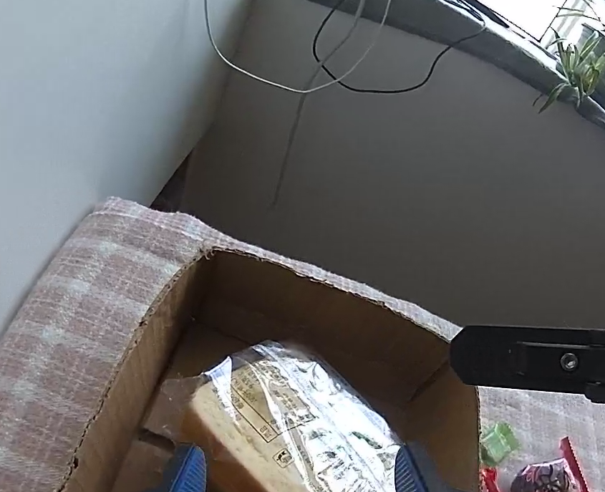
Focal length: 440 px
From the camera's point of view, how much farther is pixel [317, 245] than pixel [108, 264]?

about 51.2 centimetres

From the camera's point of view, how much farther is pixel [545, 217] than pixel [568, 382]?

about 57.8 centimetres

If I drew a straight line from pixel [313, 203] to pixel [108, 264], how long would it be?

about 49.0 centimetres

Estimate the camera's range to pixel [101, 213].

about 30.4 centimetres

